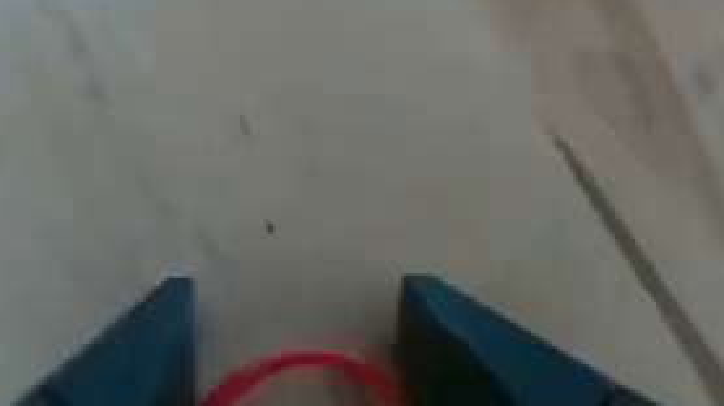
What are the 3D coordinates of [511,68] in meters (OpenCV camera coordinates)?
(0.019, -0.018, 0.115)

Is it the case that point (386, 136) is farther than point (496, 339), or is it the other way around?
point (386, 136)

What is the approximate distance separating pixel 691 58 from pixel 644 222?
0.077 ft

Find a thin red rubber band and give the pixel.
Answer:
(303,368)

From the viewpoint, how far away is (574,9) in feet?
0.385

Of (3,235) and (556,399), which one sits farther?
(3,235)

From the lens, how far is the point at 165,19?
11.0 centimetres

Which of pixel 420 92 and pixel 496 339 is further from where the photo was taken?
pixel 420 92

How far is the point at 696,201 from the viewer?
11.4 centimetres

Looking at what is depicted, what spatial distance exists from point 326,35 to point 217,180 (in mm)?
24

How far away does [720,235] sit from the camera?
113mm

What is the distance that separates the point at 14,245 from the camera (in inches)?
4.02

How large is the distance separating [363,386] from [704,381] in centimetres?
4.1

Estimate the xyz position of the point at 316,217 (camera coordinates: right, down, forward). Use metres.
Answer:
(-0.006, 0.002, 0.108)

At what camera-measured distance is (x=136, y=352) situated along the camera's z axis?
80 millimetres

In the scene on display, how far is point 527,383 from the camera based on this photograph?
0.080m

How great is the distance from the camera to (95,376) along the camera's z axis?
0.242 feet
